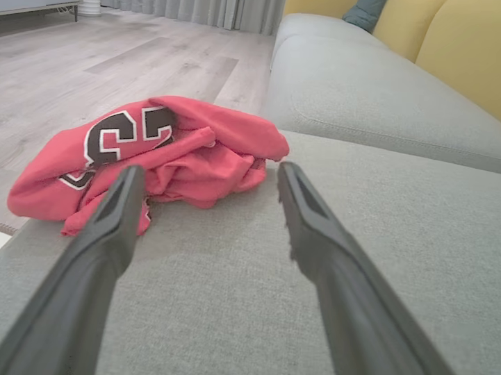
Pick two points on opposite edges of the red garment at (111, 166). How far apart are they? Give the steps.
Real span ≈ 25.7 cm
Edges: (12, 186), (279, 133)
Apparent span = sqrt((279 - 12)^2 + (186 - 133)^2) = 272 px
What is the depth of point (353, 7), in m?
2.44
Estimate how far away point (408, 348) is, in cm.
5.3
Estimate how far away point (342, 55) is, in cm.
119.2
